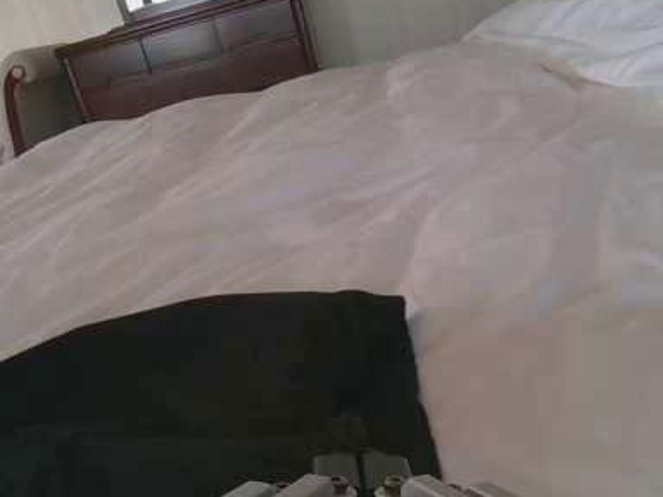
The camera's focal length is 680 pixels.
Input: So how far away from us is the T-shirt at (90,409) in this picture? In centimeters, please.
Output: That's 36.1cm.
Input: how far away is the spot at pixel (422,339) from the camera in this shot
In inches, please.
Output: That's 14.7in.
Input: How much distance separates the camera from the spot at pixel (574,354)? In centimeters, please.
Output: About 32.4cm.
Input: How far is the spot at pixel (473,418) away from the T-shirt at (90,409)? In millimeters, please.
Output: Somewhere around 206mm.
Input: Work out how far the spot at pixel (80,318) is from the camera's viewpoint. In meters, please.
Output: Close to 0.521m.
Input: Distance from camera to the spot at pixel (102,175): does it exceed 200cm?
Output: No
